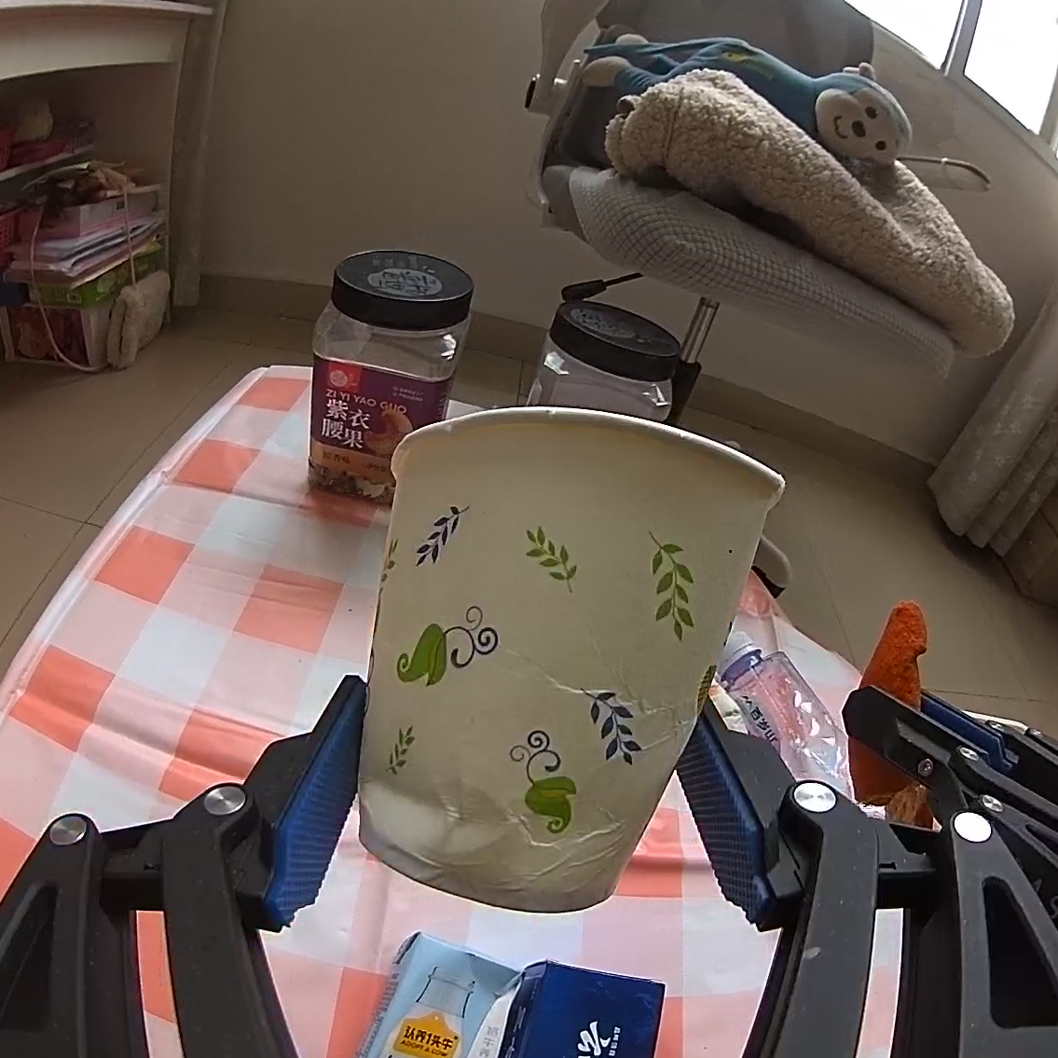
[request] How many inches is the creased paper cup from the camera along each axis? The axes are x right, y up, z backward; give signed x, y, z.
[reply] 0.3, -0.1, -3.3
[request] Relative to the camera, where is the bottle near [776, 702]? Axes are x right, y up, z backward; units are inches.
[reply] 6.1, -3.7, -12.3
